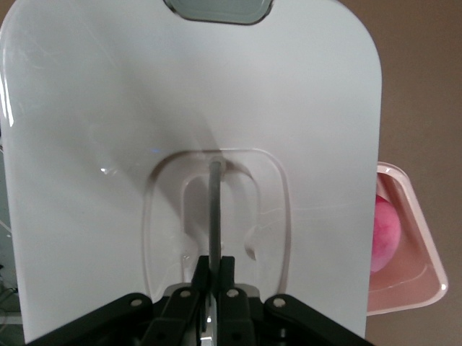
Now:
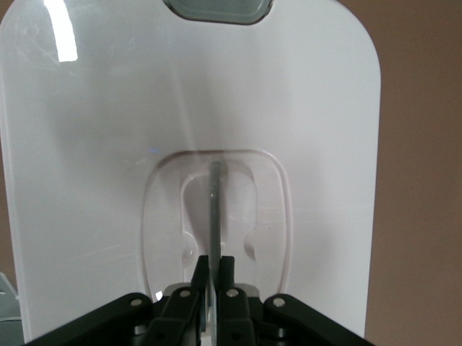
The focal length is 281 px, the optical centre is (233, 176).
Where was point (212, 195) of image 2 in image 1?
moved
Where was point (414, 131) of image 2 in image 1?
out of view
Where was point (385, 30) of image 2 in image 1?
[414, 59]
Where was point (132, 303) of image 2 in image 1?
on the gripper
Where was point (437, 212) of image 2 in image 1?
out of view
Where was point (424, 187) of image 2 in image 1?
out of view
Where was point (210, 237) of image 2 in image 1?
moved
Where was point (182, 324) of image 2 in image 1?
on the gripper
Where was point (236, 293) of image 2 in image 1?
on the gripper
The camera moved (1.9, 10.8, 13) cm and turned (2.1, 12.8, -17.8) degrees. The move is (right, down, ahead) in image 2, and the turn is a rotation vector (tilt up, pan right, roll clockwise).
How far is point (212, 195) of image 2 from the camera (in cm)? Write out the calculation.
In image 1: it moved, so can't triangulate
Depth by eye ≈ 15.9 cm
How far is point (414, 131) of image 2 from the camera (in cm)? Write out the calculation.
In image 1: out of view, so can't triangulate
Depth by eye ≈ 42.4 cm
